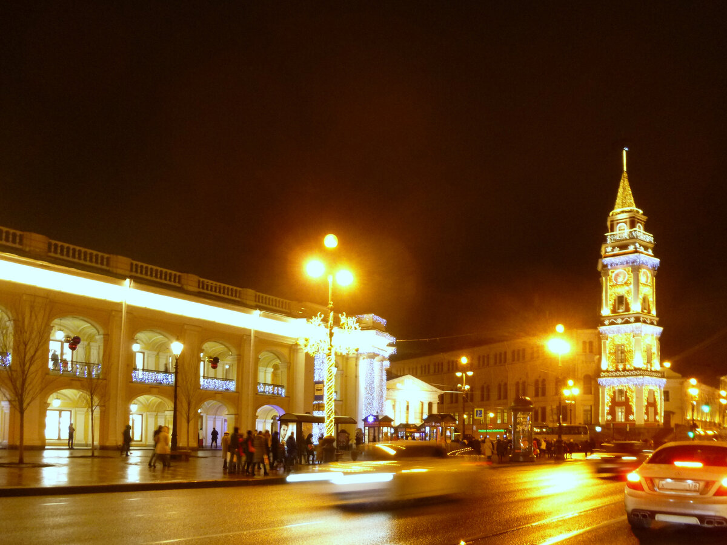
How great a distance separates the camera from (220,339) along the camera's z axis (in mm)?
50062

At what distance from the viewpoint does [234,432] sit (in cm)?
2788

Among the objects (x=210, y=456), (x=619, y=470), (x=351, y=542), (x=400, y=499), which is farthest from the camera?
(x=210, y=456)

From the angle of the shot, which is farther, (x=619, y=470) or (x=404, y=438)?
(x=404, y=438)

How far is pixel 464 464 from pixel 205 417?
3984 centimetres

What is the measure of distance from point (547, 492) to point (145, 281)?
29893mm

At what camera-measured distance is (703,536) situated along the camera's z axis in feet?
40.0

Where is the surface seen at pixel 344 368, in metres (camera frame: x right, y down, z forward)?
(-1.52, 7.63, 62.94)

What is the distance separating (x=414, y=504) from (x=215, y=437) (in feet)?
129

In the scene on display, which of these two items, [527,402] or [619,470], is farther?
[527,402]

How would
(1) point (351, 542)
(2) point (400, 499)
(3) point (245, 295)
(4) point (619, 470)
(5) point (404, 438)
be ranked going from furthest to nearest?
(5) point (404, 438)
(3) point (245, 295)
(4) point (619, 470)
(2) point (400, 499)
(1) point (351, 542)

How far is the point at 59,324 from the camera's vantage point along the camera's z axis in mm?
42281

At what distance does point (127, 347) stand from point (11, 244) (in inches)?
341

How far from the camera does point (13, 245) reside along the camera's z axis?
37.5 meters

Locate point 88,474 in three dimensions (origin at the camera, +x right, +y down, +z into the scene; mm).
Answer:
(-8073, 5924, 23234)

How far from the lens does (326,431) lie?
27328 mm

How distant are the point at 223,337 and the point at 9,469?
85.3 ft

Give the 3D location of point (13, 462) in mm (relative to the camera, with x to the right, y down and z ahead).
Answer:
(-12176, 6599, 27531)

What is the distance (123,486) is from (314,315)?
37600 millimetres

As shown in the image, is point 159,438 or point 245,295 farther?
point 245,295

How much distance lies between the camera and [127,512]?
14.2m

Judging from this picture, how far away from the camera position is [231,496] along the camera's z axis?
18484 mm

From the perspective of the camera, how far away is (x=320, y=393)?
2827 centimetres
